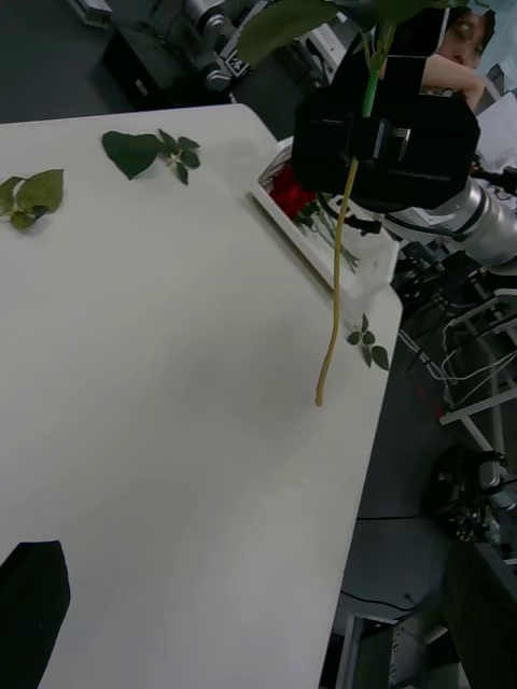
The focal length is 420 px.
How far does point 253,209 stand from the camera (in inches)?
34.33

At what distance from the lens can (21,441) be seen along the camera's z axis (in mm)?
368

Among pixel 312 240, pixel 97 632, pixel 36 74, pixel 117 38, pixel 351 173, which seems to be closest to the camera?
pixel 351 173

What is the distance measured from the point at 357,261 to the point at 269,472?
70.7cm

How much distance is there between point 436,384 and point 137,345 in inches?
125.07

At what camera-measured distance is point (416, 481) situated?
238.9cm

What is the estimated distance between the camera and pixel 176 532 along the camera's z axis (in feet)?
1.405

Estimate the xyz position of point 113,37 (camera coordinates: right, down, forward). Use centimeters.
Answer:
(-69.6, -150.7, 203.9)

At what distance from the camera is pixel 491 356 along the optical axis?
150.15 inches

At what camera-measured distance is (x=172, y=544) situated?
1.376 feet

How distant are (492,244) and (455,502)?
2.107 m

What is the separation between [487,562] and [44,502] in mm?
367

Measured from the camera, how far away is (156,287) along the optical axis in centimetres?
57.4

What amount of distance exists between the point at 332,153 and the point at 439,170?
7.0 cm

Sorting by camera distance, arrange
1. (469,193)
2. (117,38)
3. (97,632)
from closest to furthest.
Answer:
1. (97,632)
2. (469,193)
3. (117,38)

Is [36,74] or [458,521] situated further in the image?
[458,521]

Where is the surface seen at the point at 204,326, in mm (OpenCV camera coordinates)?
(-74, -26, 603)

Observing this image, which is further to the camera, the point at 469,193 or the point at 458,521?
the point at 458,521

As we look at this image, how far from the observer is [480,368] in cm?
359.3

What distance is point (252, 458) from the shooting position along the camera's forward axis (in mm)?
549

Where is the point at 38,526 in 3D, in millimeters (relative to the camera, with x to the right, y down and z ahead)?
(-181, 152, 347)

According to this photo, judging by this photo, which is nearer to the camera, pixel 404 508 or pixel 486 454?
pixel 404 508

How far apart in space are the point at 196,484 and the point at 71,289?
263 mm
